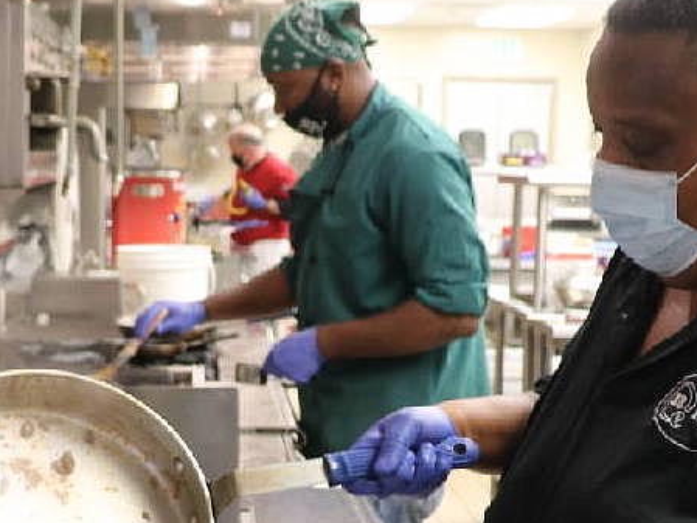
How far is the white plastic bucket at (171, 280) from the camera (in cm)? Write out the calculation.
Edges: (117, 276), (215, 276)
Real span ≈ 34.9 cm
Span in pixels = 215 - 117 = 98 px
Focal length ≈ 1270 px
Distance from the camera = focal length * real span / span in pixels = 1270 * 34.9 / 98 = 452.3 cm
